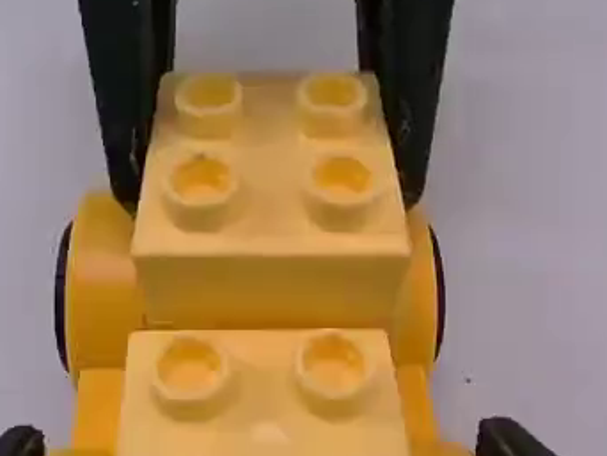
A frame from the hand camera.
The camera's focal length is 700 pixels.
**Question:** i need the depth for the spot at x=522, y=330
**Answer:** 13.8 centimeters

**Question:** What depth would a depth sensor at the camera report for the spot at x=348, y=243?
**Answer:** 8.4 centimeters

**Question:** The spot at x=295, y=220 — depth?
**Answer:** 8.6 centimeters

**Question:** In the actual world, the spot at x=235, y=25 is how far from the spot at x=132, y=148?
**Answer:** 13.0 centimeters

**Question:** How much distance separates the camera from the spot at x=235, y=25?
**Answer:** 21.1 centimeters

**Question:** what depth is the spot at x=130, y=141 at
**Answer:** 9.1 centimeters

